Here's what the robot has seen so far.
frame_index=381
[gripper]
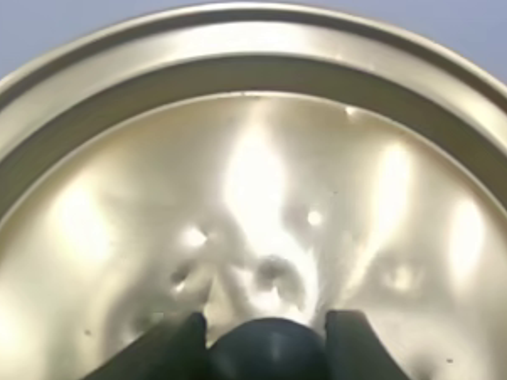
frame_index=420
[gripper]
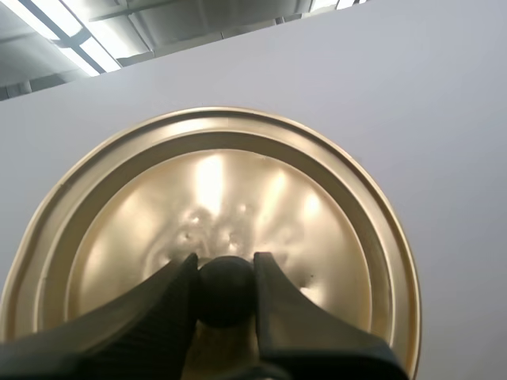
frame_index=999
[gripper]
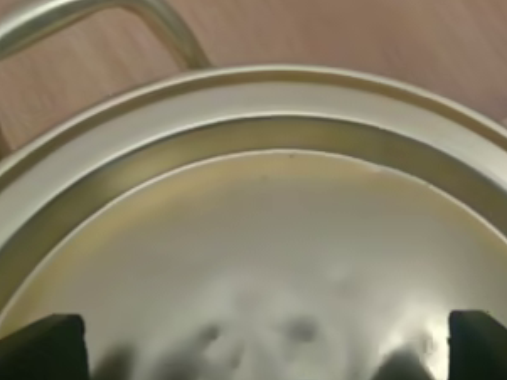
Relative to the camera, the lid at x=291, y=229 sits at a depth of 14.4 cm.
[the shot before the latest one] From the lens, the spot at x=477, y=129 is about 28.2 cm away.
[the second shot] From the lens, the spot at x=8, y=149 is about 26.2 cm away.
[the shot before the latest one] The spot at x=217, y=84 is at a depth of 29.1 cm.
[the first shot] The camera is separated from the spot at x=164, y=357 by 10.4 cm.
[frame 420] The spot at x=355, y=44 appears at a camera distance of 31.3 cm.
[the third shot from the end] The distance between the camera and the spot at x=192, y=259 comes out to 14.9 cm.
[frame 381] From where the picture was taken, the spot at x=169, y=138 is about 16.0 cm away.
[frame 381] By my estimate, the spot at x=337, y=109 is 15.8 cm from the camera.
